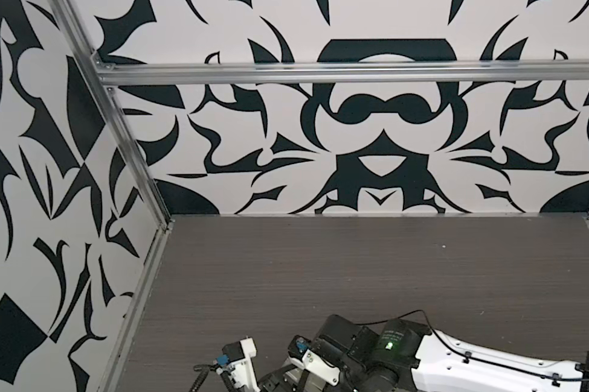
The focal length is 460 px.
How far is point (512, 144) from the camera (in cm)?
111.0
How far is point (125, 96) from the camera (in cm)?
100.3
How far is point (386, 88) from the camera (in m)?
1.00
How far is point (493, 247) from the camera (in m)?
1.21
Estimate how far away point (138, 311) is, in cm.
108.4
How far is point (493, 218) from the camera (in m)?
1.24
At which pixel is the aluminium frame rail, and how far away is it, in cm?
(245, 69), 95.1 cm
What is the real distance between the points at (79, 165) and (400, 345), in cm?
77.2
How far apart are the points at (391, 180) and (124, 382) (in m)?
0.76
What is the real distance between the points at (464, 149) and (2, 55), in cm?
90.5
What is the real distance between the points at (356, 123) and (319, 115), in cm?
8.6
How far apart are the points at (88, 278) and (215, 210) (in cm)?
39.1
